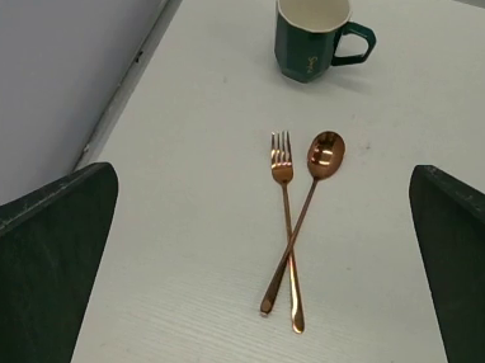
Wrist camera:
**Question:** Suppose the photo is turned upside down. Does the copper spoon at pixel (325, 156) end up nearer the top than the mug at pixel (314, 10)?
**Answer:** yes

**Question:** Starting a slow downward pan at the top of the picture, which would a viewer see before the other: the fork at pixel (279, 141) or the mug at pixel (314, 10)?
**Answer:** the mug

**Question:** For the copper spoon at pixel (325, 156) to be kept by the crop, which half of the frame should be trimmed off, left or right?
**Answer:** left

